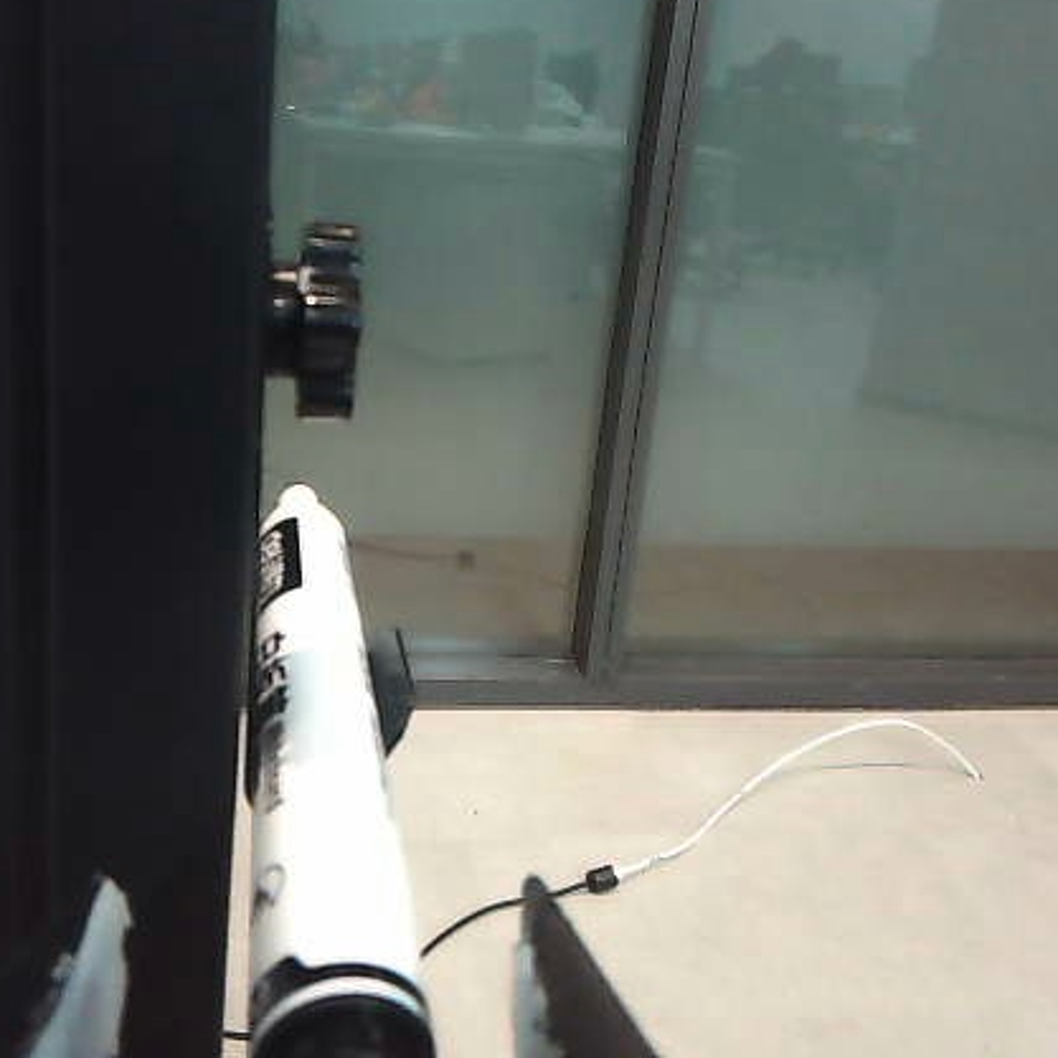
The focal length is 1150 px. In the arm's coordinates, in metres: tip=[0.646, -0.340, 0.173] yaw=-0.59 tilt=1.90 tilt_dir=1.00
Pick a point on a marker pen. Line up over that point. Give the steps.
Marker pen: at (320, 792)
Where the gripper would land: (320, 934)
Error right in the image ≈ -0.002 m
Error up in the image ≈ 0.021 m
Image right, in the arm's axes = (cos(yaw), sin(yaw)) = (cos(-0.59), sin(-0.59)) = (0.831, -0.556)
Image up, in the arm's axes = (-sin(yaw), cos(yaw)) = (0.556, 0.831)
Move = error right * image right + error up * image up = -0.002 * (0.831, -0.556) + 0.021 * (0.556, 0.831) = (0.010, 0.019) m
New position = tip + move = (0.646, -0.340) + (0.010, 0.019) = (0.656, -0.321) m
Distance to move = sqrt(0.010^2 + 0.019^2) = 0.021 m
Lined up to begin with (within 0.02 m)? 0.021 >= 0.02, so no
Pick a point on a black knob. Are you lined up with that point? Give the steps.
Black knob: at (320, 315)
Where the gripper would land: (320, 934)
Error right in the image ≈ -0.007 m
Error up in the image ≈ 0.037 m
Image right, in the arm's axes = (cos(yaw), sin(yaw)) = (cos(-0.59), sin(-0.59)) = (0.831, -0.556)
Image up, in the arm's axes = (-sin(yaw), cos(yaw)) = (0.556, 0.831)
Move = error right * image right + error up * image up = -0.007 * (0.831, -0.556) + 0.037 * (0.556, 0.831) = (0.015, 0.035) m
New position = tip + move = (0.646, -0.340) + (0.015, 0.035) = (0.661, -0.305) m
Distance to move = sqrt(0.015^2 + 0.035^2) = 0.038 m
Lined up (within 0.02 m)? 0.038 >= 0.02, so no
